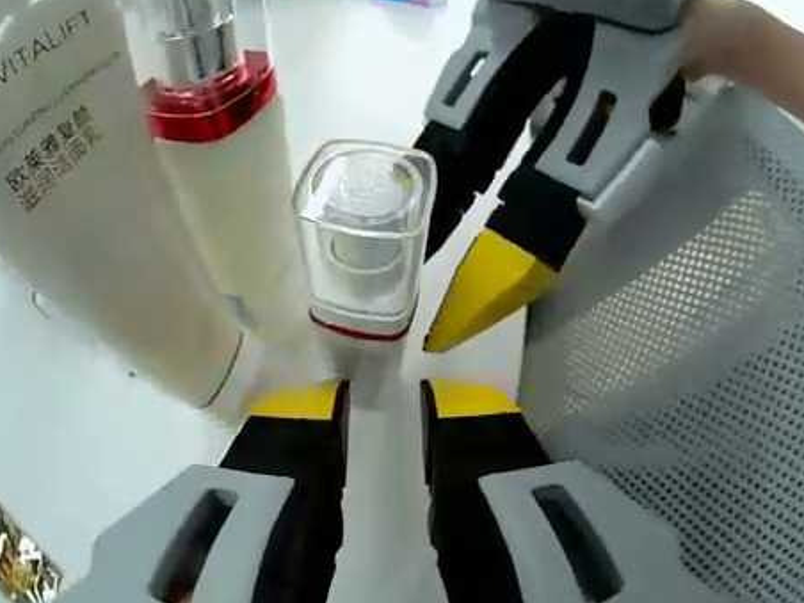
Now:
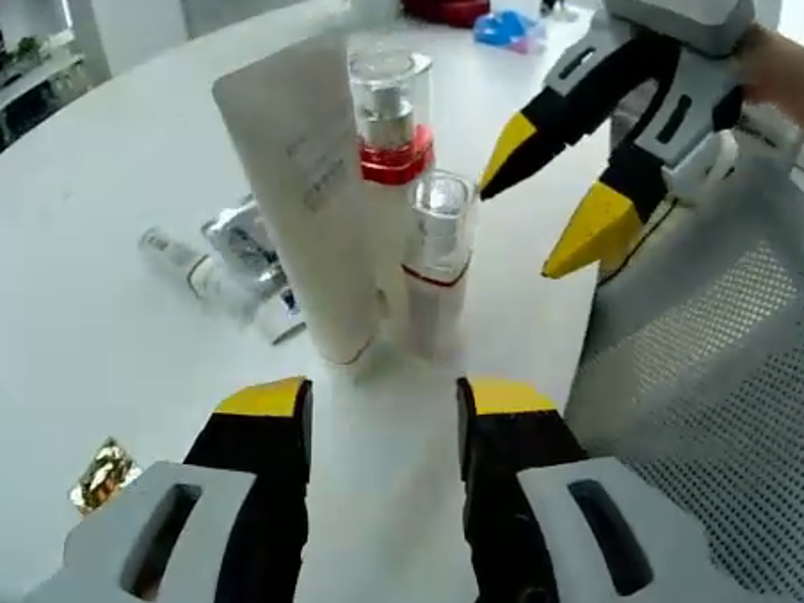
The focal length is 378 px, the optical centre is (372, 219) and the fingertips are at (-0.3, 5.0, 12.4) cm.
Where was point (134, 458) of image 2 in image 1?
[21, 526]
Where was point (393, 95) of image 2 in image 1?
out of view
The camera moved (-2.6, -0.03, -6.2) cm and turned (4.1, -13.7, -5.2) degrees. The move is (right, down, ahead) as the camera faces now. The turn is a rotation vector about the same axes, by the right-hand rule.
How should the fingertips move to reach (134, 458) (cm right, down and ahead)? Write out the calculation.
Same point in image 1: (21, 526)
Lens distortion: too large to triangulate
Estimated depth ≈ 16.8 cm
Right of the camera ≈ -15.3 cm
Down from the camera ≈ 15.2 cm
Offset = (right, down, depth) − fingertips = (-15.3, 15.2, 16.8) − (-0.3, 5.0, 12.4) = (-15.0, 10.2, 4.4) cm
Would the fingertips close on that exact spot? no
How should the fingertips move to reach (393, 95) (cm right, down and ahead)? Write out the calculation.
Same point in image 1: out of view, so can't triangulate
Estimated depth ≈ 14.4 cm
Right of the camera ≈ 0.8 cm
Down from the camera ≈ -4.9 cm
Offset = (right, down, depth) − fingertips = (0.8, -4.9, 14.4) − (-0.3, 5.0, 12.4) = (1.1, -9.9, 2.0) cm
Would the fingertips close on that exact spot? no
